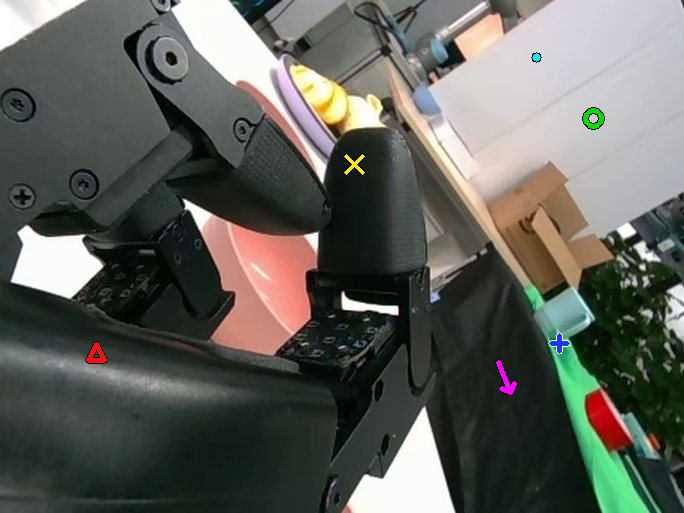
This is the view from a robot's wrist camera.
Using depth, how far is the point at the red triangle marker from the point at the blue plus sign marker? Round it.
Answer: I get 114 centimetres.
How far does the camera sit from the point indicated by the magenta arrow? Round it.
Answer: The point indicated by the magenta arrow sits about 99 centimetres away.
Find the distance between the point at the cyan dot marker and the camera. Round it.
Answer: It's about 194 centimetres away.
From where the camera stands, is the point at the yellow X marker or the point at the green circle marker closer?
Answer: The point at the yellow X marker is closer.
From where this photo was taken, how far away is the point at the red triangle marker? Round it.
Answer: Estimated at 6 centimetres.
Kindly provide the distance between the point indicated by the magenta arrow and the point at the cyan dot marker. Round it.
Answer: 135 centimetres or so.
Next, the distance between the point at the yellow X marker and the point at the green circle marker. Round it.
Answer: About 215 centimetres apart.
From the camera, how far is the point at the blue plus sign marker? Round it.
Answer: Its depth is about 111 centimetres.
